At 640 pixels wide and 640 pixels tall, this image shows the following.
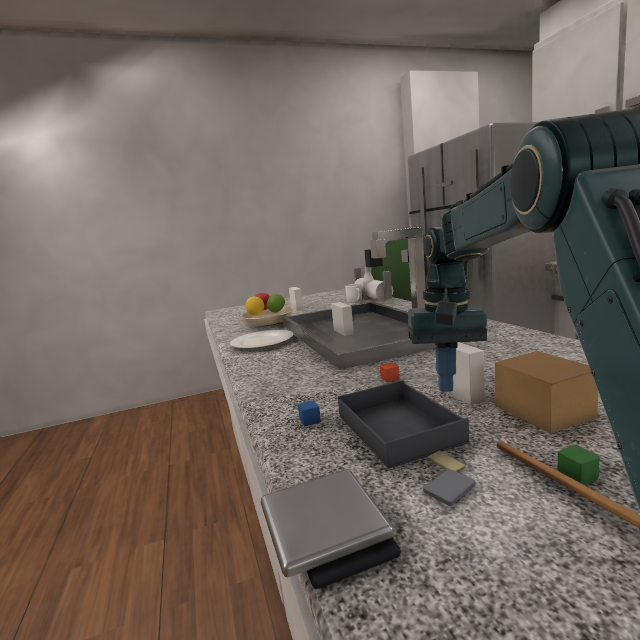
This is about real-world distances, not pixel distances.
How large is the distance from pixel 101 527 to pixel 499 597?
7.207 ft

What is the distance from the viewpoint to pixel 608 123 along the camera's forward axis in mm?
248

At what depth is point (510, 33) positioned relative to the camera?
3802 millimetres

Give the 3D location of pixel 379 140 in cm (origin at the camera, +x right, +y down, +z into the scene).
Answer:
(58.4, -176.3, 388.5)

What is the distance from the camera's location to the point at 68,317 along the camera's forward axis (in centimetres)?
326.7

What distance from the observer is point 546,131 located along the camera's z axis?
25.8cm

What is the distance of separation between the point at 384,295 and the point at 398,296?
1414 millimetres

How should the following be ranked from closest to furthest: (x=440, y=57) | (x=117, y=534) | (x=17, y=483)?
(x=117, y=534)
(x=17, y=483)
(x=440, y=57)

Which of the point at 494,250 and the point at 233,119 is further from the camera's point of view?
the point at 233,119

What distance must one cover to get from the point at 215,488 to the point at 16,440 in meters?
2.040

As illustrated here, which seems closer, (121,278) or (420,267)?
(420,267)

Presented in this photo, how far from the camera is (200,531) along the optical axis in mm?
1916

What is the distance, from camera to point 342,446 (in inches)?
30.46

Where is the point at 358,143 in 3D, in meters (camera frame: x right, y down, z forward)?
(0.372, -1.705, 3.821)

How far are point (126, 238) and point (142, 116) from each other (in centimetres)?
98.7

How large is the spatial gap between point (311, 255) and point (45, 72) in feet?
8.140

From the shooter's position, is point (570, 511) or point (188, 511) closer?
point (570, 511)

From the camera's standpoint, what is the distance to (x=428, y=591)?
0.451 meters

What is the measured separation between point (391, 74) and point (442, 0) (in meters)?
0.779

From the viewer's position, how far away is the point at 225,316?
2.293 m

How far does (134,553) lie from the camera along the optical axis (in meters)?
1.823

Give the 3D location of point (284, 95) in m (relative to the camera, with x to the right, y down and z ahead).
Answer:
(-0.316, -2.001, 3.526)

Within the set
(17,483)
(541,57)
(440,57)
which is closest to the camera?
(17,483)
